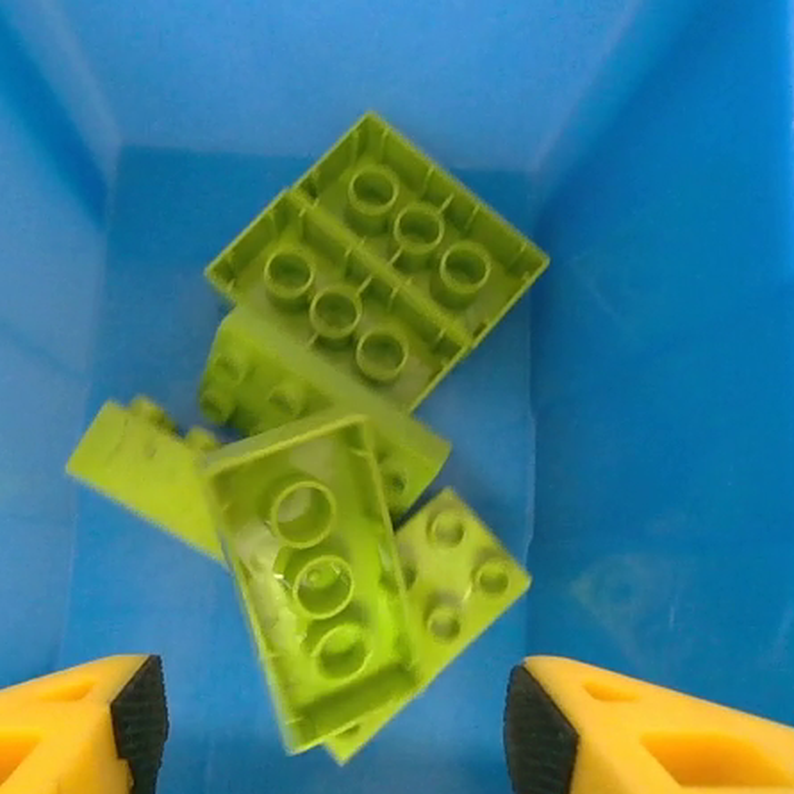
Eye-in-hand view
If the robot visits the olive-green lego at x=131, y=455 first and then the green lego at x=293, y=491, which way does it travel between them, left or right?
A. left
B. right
B.
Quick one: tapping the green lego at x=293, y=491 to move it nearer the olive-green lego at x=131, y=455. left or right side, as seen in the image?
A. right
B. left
A.
